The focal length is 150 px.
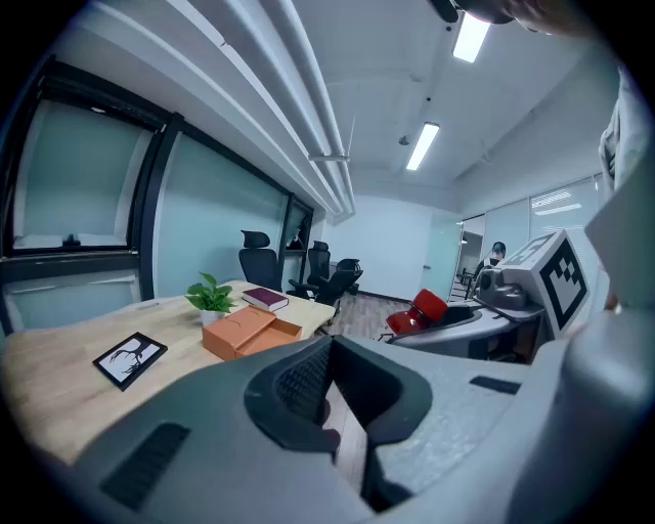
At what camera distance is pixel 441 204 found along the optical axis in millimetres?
3420

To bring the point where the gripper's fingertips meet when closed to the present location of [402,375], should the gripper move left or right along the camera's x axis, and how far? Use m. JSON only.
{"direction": "right", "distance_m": 0.022}

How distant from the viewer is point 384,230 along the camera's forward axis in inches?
146.71

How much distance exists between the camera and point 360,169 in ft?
12.412

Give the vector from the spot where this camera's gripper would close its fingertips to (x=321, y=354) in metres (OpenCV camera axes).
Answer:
(-0.012, 0.008, -0.018)

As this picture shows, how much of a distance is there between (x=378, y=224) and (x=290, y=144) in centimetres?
298.0

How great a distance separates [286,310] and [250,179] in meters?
1.418

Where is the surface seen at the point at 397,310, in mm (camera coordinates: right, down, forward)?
(1529, 1109, 3184)

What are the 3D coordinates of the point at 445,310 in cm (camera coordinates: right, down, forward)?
(10.3, 4.4, 11.4)

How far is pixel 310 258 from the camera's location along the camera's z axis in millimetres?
2755

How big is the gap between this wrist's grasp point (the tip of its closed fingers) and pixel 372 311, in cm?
315.3

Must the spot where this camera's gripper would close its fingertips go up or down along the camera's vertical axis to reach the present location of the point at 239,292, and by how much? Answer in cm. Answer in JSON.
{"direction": "down", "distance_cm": 14.8}

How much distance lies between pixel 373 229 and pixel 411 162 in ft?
5.930

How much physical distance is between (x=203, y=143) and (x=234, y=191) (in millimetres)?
534

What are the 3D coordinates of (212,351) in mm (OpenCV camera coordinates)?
(-365, 285, 376)

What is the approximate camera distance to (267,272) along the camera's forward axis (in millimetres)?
1433

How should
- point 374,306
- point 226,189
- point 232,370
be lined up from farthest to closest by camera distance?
point 374,306 → point 226,189 → point 232,370

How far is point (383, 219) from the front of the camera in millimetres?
3729

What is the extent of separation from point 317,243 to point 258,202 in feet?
4.515

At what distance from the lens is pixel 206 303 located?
458 mm

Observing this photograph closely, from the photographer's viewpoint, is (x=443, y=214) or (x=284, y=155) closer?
(x=284, y=155)

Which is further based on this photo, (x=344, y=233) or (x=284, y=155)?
(x=344, y=233)

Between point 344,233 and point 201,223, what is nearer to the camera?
point 201,223

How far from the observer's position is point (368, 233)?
3795 millimetres

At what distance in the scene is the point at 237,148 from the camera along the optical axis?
39.49 inches

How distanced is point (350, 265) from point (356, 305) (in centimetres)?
193.2

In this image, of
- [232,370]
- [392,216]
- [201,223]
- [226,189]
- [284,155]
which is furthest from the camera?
[392,216]
